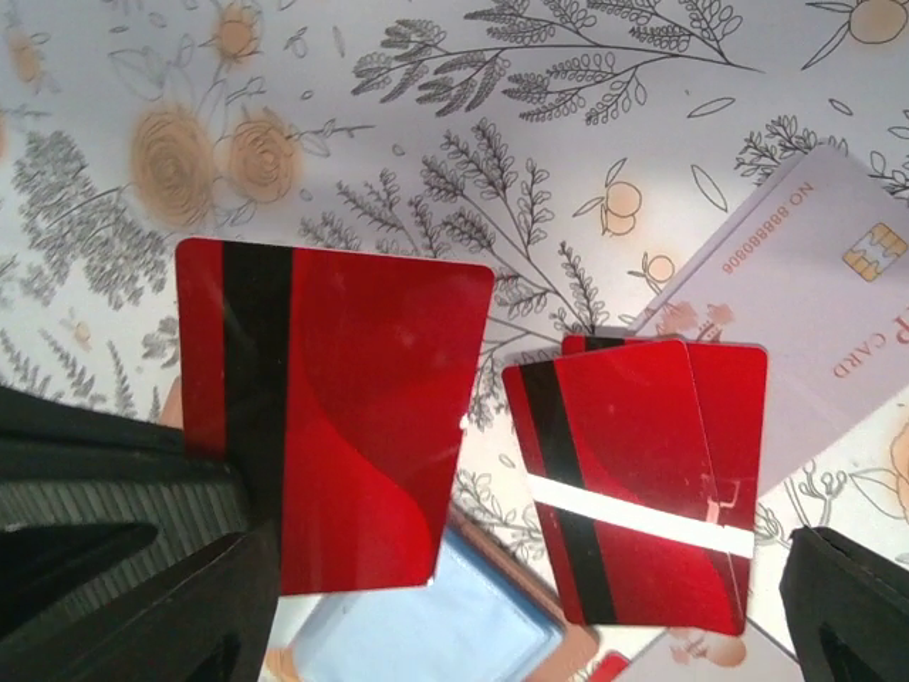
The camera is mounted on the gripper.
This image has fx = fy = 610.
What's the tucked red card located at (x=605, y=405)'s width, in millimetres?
I'd say 54 millimetres.
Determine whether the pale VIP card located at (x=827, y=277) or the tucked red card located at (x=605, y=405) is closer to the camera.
The closer one is the pale VIP card.
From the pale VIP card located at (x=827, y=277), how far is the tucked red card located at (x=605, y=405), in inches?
Estimated: 2.5 inches.
